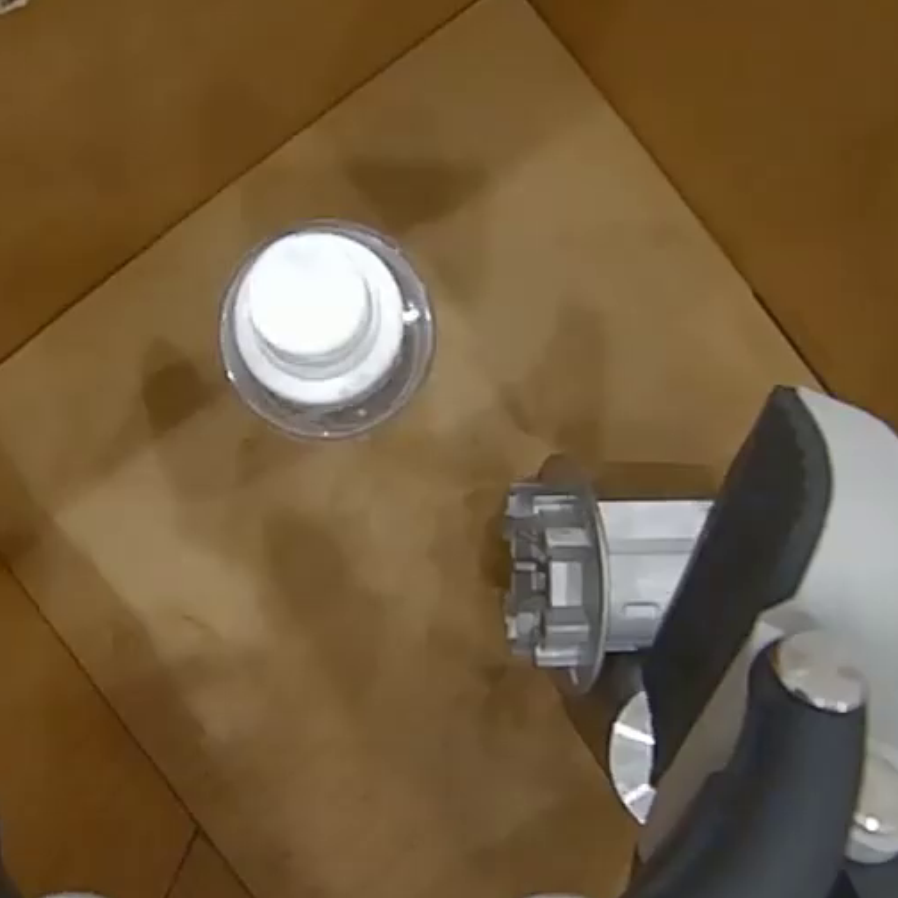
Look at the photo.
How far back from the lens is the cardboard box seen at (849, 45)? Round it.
6 inches

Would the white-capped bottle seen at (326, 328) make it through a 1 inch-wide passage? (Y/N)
N

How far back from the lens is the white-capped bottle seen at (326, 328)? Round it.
10 inches

